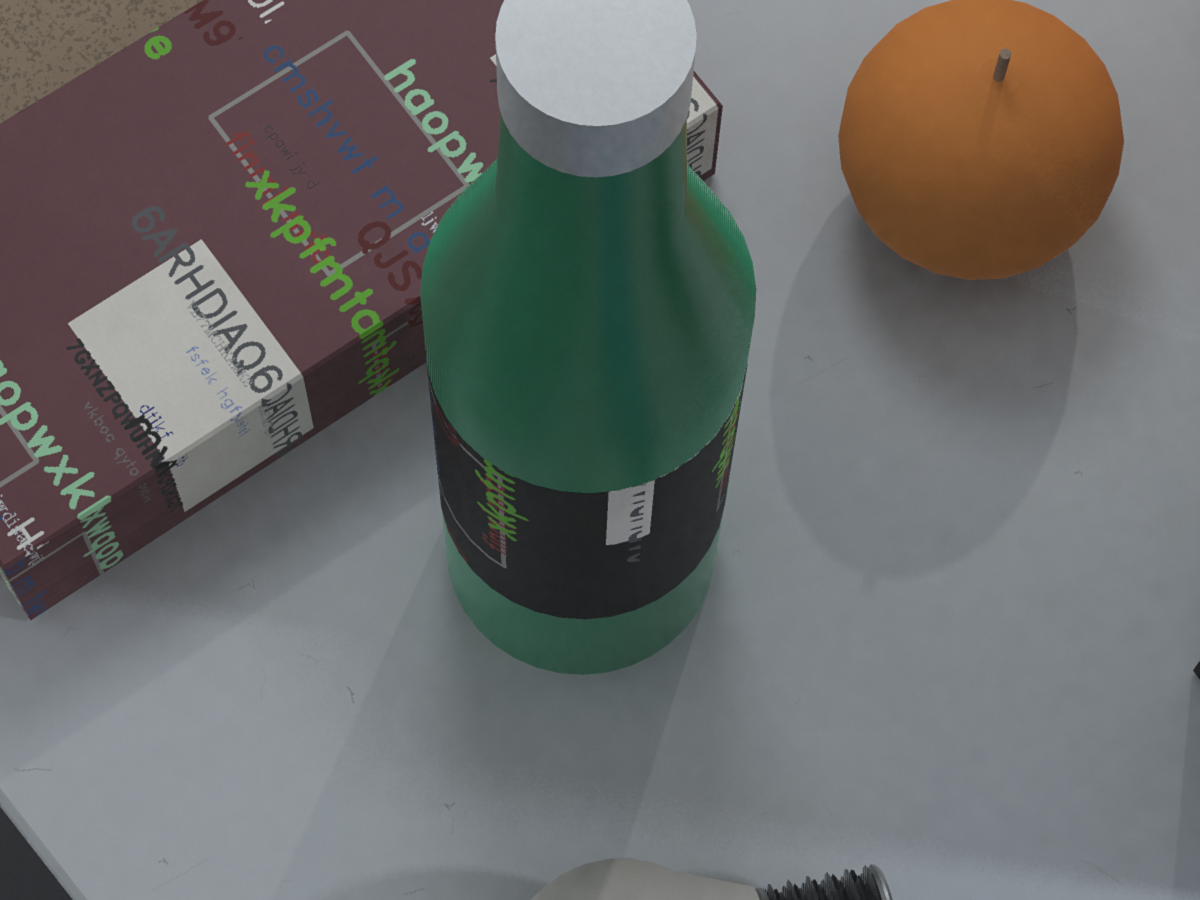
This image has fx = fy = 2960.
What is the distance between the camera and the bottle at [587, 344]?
It's roughly 0.497 meters from the lens.
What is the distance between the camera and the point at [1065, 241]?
It's roughly 0.651 meters from the lens.
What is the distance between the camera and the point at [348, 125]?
It's roughly 0.653 meters from the lens.
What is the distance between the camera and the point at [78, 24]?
It's roughly 0.697 meters from the lens.
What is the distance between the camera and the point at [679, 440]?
It's roughly 0.527 meters from the lens.
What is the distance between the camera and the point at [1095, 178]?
It's roughly 0.643 meters from the lens.
